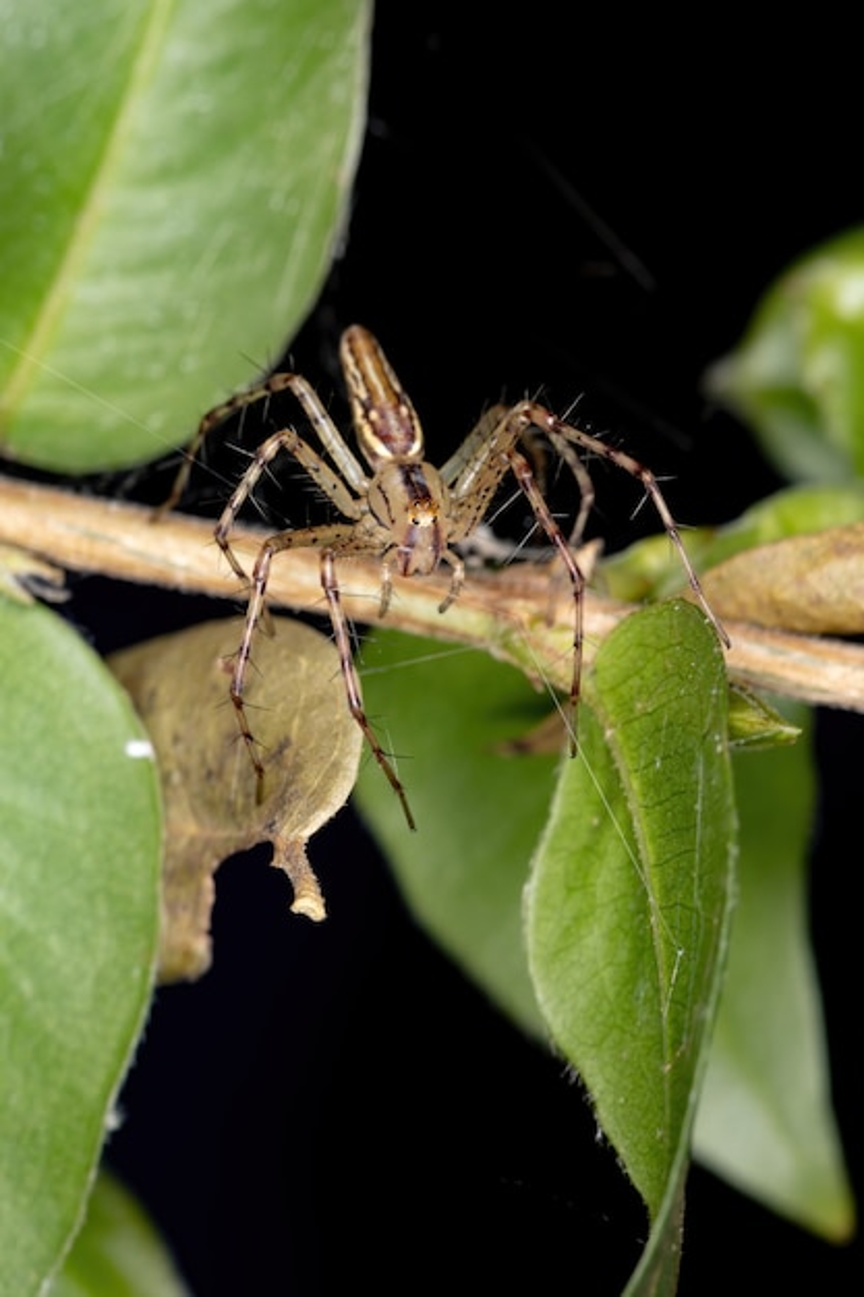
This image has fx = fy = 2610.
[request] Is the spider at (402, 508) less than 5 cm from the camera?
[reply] no
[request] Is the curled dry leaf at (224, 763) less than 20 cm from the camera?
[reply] yes
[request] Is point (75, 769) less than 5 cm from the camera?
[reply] no
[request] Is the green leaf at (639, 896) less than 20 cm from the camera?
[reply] yes
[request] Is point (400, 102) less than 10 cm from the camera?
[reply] no
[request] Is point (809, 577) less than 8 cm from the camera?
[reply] no
